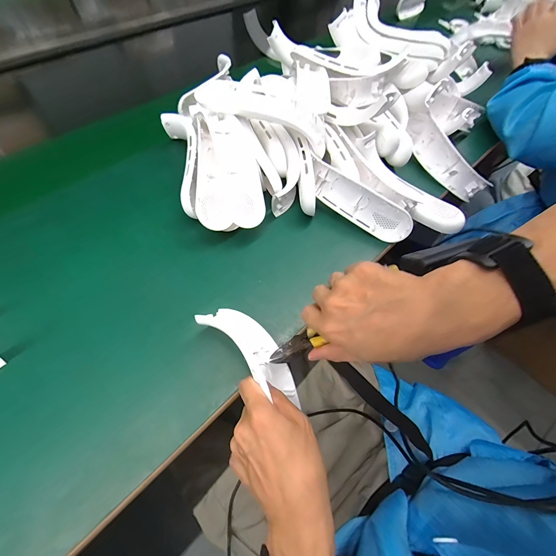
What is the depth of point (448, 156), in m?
0.441
